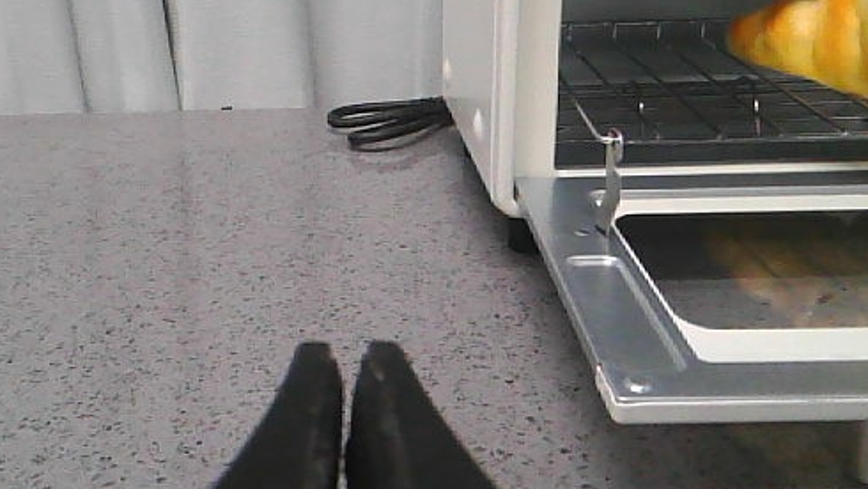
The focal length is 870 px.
how much do we shift the wrist sideways to center the fingers on the golden-brown ridged bread at (845, 38)
(in cm) 20.6cm right
How much more must the gripper move forward for its fingers to be level with the golden-brown ridged bread at (845, 38)? (in cm) 25.2cm
